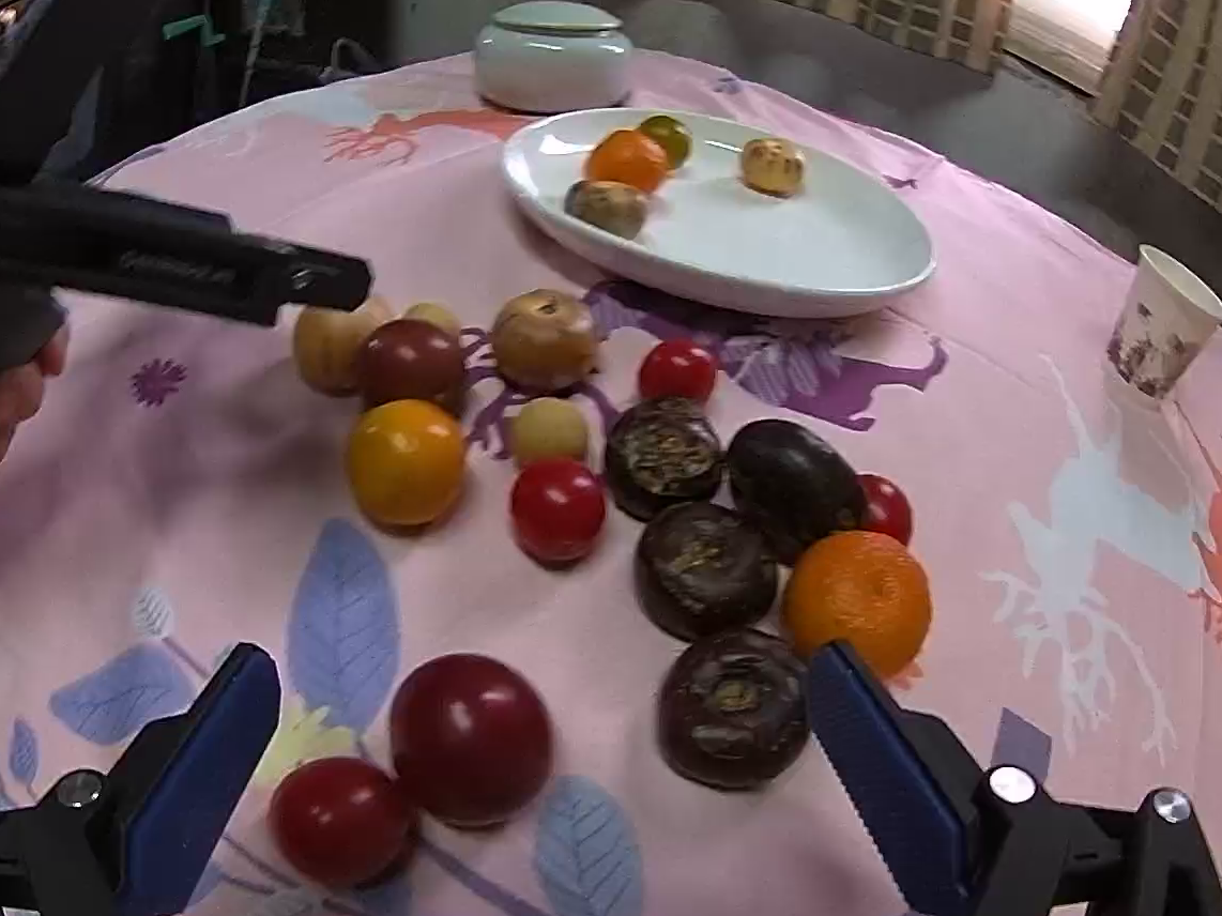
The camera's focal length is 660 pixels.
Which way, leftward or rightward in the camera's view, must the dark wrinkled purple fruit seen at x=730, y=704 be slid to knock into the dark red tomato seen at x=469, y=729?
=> Leftward
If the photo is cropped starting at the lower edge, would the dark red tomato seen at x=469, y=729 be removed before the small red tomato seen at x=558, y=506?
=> Yes
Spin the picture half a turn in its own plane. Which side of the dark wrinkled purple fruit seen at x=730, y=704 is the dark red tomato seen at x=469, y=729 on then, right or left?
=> Right
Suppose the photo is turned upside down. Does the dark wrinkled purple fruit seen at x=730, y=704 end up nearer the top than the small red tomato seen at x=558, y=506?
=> Yes
